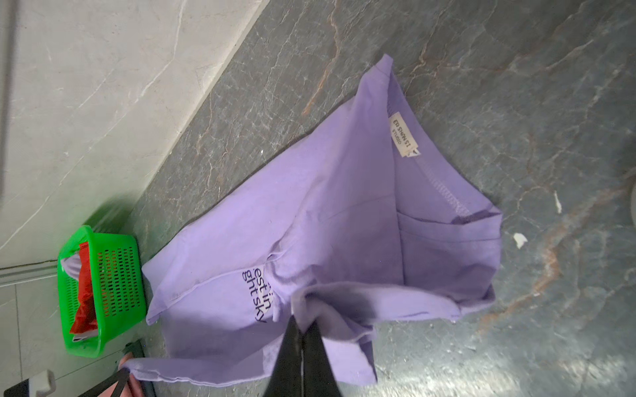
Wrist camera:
<question>How far away from the viewer does the spot at pixel (x=85, y=176) sit (centimetres)?</question>
<answer>46.4</answer>
<question>How far is the spot at pixel (x=426, y=267) to the spot at pixel (x=200, y=236) (centimetres)?</question>
<answer>35.7</answer>
<question>If I'm looking through this camera, how far away is the spot at pixel (x=200, y=236) (centimetres)?</question>
<answer>40.2</answer>
<question>distance from camera to the spot at pixel (x=500, y=105) (centimetres)?</question>
<answer>17.8</answer>
<question>What's the z-distance of the spot at pixel (x=363, y=14) from the camera (centimetres)?</question>
<answer>23.8</answer>
<question>How long would a straight line from the spot at pixel (x=529, y=377) to the spot at pixel (x=553, y=248) be (centimetres)?</question>
<answer>9.4</answer>
<question>how far is it the spot at pixel (x=85, y=176) to the spot at pixel (x=500, y=105)
Answer in centimetres.</question>
<answer>67.6</answer>
